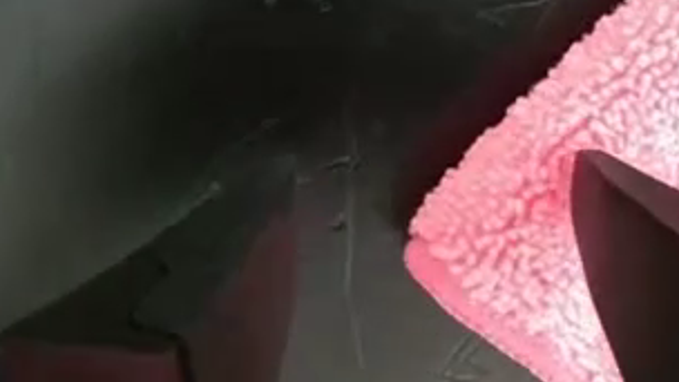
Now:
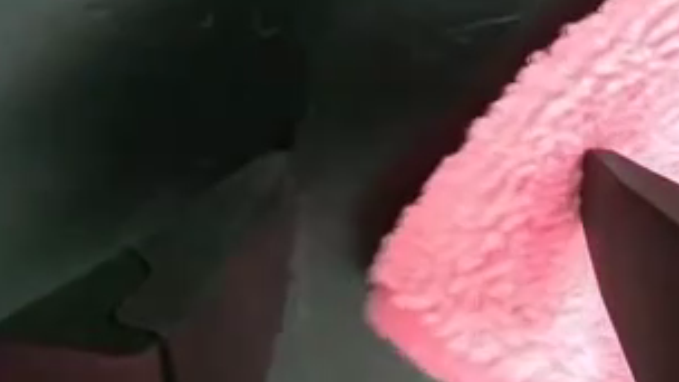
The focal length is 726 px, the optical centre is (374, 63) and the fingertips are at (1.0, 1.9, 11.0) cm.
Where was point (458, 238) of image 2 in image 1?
[486, 201]
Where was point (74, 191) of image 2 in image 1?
[150, 146]
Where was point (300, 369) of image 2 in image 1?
[344, 307]
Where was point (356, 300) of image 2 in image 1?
[397, 248]
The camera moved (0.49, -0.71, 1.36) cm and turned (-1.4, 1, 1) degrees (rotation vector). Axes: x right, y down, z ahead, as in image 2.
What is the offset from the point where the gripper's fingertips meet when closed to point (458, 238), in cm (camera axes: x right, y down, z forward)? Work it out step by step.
In image 1: (486, 201)
Lens distortion: small
Corrected for the turn = (486, 201) rotated by (1.4, -1, -1) degrees = (475, 181)
Shift in y = 181 - 238 = -57 px
Pixels from centre = 181 - 63 = 118 px
Depth = (focal length * move down - pixels from centre * move ahead) / shift = (726 * (-0.71) - 118 * 1.36) / (-57) = (-515.46 - 160.48) / (-57) = -675.94 / (-57) = 11.9 cm
Right of the camera = (x - centre x) * depth / focal length = (458 - 374) * 11.9 / 726 = 1.4 cm
Down from the camera = (y - centre y) * depth / focal length = (238 - 63) * 11.9 / 726 = 2.9 cm
From the fingertips = (right, down, depth) - fingertips = (1.4, 2.9, 11.9) - (1.0, 1.9, 11.0) = (0.4, 1.0, 0.9) cm
Would closing now pinch that exact spot? maybe
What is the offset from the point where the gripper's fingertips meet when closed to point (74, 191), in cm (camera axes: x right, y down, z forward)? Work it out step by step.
In image 1: (150, 146)
Lens distortion: small
Corrected for the turn = (150, 146) rotated by (1.4, -1, -1) degrees = (138, 132)
Shift in x = 138 - 74 = 64 px
Pixels from centre = 138 - 374 = -236 px
Depth = (focal length * move right - pixels from centre * move ahead) / shift = (726 * 0.49 - (-236) * 1.36) / 64 = (355.74 - (-320.96)) / 64 = 676.7 / 64 = 10.6 cm
Right of the camera = (x - centre x) * depth / focal length = (74 - 374) * 10.6 / 726 = -4.4 cm
Down from the camera = (y - centre y) * depth / focal length = (191 - 63) * 10.6 / 726 = 1.9 cm
From the fingertips = (right, down, depth) - fingertips = (-4.4, 1.9, 10.6) - (1.0, 1.9, 11.0) = (-5.4, 0.0, -0.4) cm
Would closing now pinch that exact spot? no
